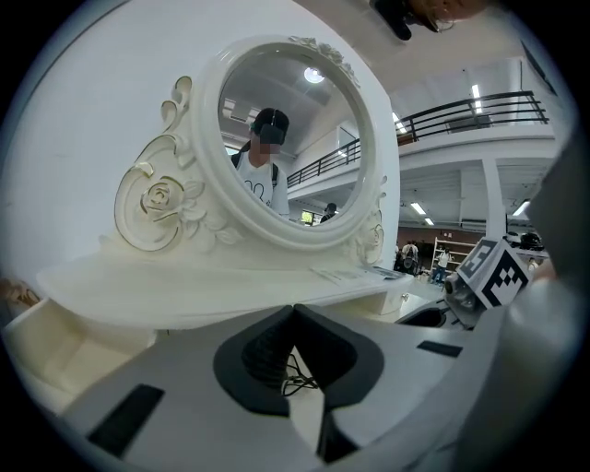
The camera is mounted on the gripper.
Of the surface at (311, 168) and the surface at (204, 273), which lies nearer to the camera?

The surface at (204, 273)

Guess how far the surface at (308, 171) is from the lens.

419.0 cm

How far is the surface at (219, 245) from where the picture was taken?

20.7 cm

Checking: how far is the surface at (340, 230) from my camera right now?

31.6 cm

